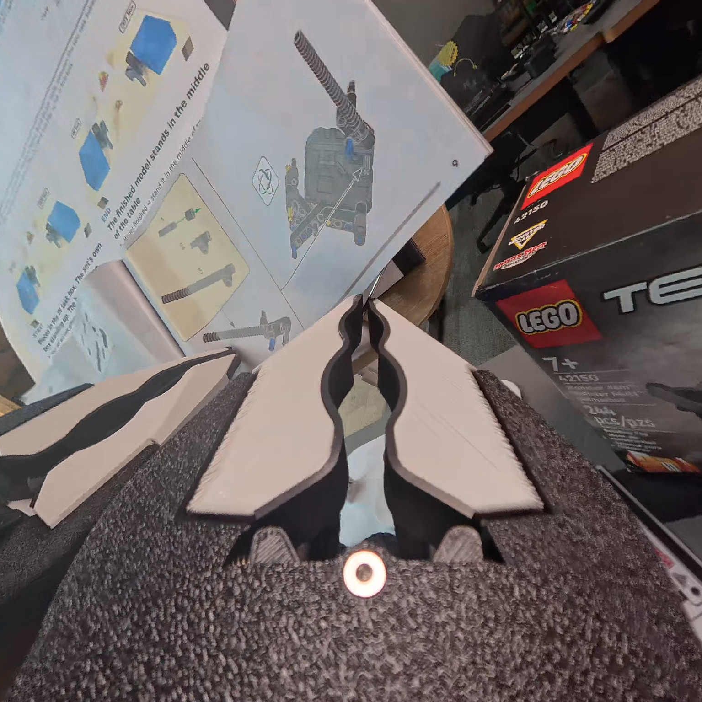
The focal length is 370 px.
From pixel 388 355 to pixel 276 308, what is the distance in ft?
0.326

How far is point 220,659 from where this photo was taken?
0.046m

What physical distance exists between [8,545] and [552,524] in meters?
0.169

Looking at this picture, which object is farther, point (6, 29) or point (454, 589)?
point (6, 29)

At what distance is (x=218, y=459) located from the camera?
7.5cm

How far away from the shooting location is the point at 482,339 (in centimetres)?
162.3

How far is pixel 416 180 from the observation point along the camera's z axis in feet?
0.421

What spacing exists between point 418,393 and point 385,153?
0.094 metres

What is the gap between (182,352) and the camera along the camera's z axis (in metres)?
0.229

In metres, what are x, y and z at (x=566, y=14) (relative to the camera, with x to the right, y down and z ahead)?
(0.986, -1.535, 1.563)

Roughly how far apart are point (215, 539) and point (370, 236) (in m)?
0.118

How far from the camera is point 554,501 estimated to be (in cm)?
6.5

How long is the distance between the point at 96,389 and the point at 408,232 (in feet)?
0.534

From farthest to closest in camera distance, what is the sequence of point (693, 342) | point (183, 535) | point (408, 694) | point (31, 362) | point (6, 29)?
point (31, 362) > point (6, 29) > point (693, 342) > point (183, 535) > point (408, 694)

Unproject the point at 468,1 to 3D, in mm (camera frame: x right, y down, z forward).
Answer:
(869, -2570, 2551)

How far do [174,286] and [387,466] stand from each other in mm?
188

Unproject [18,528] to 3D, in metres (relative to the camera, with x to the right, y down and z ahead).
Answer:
(-0.115, 0.061, 0.138)

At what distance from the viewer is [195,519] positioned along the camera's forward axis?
0.214 feet

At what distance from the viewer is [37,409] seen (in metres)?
0.178

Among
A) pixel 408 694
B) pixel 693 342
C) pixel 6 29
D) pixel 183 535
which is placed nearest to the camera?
pixel 408 694

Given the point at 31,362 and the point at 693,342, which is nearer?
the point at 693,342

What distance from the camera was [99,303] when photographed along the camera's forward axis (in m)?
0.245

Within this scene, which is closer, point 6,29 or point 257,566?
point 257,566
